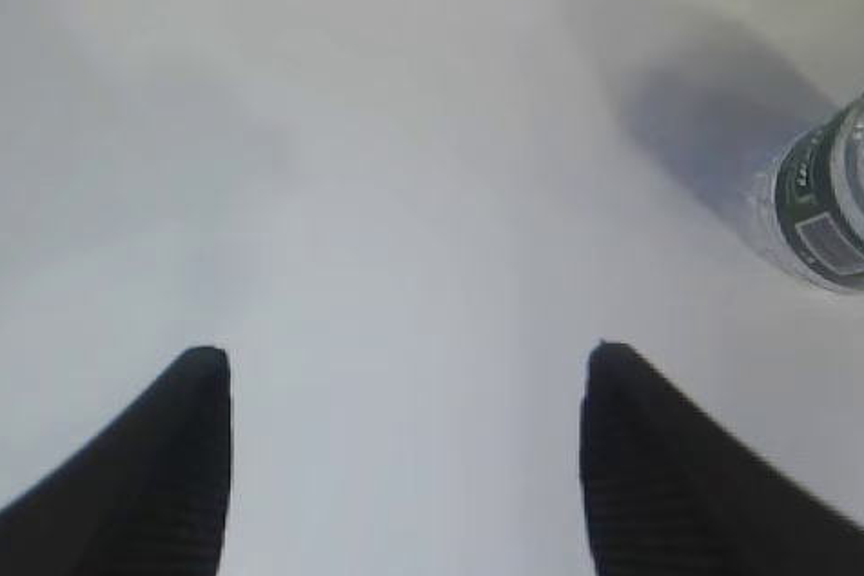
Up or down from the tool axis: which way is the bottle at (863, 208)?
down
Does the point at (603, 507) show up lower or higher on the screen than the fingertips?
lower
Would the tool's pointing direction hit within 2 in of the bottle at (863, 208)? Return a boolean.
false
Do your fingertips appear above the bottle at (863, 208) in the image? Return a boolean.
false
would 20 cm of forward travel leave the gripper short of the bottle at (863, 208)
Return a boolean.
false
